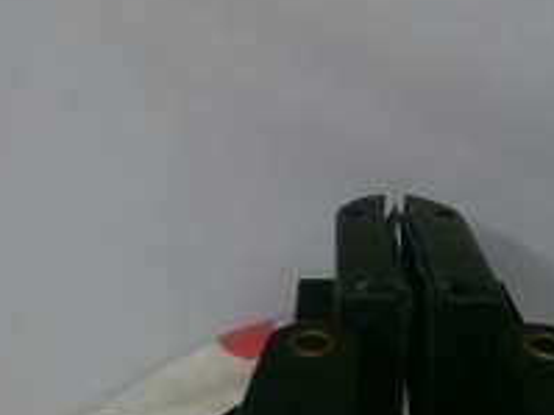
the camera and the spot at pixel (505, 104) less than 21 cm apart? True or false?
true
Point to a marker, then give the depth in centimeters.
not found
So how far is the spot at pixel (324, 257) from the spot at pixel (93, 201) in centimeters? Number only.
5.9
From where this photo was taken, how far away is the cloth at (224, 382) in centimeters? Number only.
10.0
